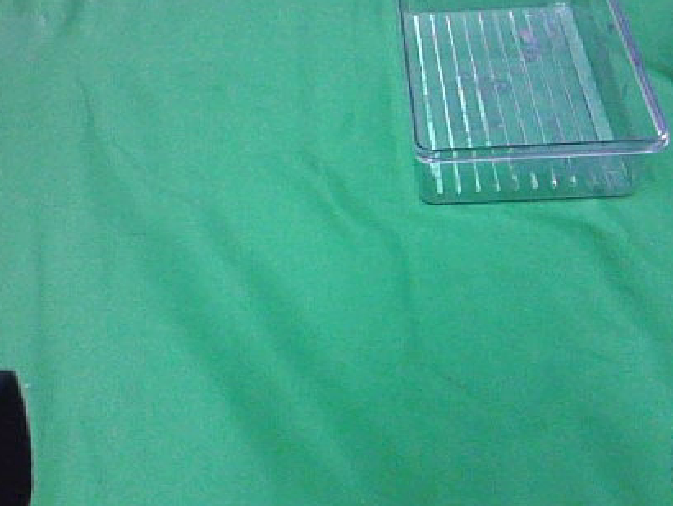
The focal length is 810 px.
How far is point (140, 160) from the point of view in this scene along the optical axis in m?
0.487

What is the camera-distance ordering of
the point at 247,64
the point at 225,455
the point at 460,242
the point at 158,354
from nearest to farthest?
the point at 225,455 → the point at 158,354 → the point at 460,242 → the point at 247,64

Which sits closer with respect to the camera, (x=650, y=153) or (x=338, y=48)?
(x=650, y=153)

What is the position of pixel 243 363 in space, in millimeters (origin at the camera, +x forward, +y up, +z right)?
(403, -54, -45)

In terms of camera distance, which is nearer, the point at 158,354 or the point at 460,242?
the point at 158,354

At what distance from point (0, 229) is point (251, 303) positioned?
153 millimetres

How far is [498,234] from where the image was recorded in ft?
1.456

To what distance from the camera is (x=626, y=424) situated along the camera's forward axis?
0.377m

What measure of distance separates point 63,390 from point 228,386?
80 millimetres

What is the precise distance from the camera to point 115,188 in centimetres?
47.4

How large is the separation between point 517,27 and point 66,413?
14.72 inches

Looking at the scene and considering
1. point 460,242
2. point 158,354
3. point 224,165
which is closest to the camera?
point 158,354

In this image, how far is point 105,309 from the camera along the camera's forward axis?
0.425 meters

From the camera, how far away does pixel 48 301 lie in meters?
0.429

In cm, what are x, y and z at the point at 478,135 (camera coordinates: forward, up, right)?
(48.8, 7.1, 8.6)

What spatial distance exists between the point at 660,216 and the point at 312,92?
0.730 feet

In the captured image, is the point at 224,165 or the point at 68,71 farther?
the point at 68,71

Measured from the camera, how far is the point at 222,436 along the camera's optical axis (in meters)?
0.382

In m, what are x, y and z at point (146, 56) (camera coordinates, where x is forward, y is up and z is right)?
(0.541, 0.132, -0.127)

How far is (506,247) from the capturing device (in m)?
0.438

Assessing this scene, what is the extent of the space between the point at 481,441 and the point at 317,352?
89 mm

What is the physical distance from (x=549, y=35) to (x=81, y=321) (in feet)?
1.146

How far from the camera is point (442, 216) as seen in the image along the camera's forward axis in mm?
453
